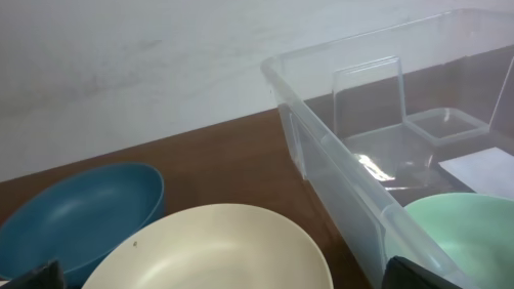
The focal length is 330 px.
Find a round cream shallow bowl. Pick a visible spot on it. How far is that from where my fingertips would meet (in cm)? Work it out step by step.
Where the fingertips would meet: at (225, 277), depth ≈ 9.5 cm
Round cream shallow bowl: at (217, 278), depth ≈ 31.2 cm
Forward = object depth - fingertip depth = 31.2 - 9.5 = 21.7 cm
Right of the fingertips ≈ -1.0 cm
Down from the fingertips ≈ 7.8 cm
Distance = √(forward² + right² + down²) = √(21.7² + (-1.0)² + 7.8²) = 23.1 cm
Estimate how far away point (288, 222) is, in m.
0.29
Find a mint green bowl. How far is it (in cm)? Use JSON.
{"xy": [491, 232], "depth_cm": 25.2}
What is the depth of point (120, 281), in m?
0.30
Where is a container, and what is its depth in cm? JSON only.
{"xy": [413, 95], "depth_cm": 46.2}
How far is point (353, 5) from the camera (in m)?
0.56
